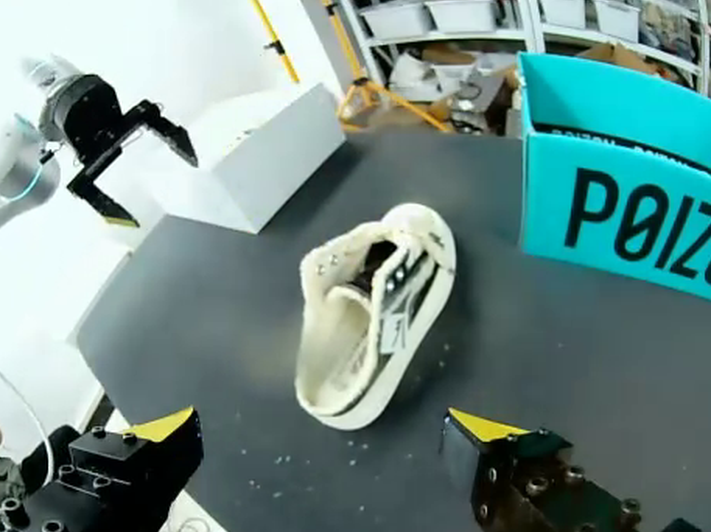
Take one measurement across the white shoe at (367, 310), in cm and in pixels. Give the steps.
Real size ≈ 13.2 cm
Opposite edges: (300, 271), (421, 341)
Size in the image = sqrt((421 - 300)^2 + (341 - 271)^2) = 140 px
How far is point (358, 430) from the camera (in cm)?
28.9
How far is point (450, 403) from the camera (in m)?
0.270
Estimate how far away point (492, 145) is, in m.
0.450
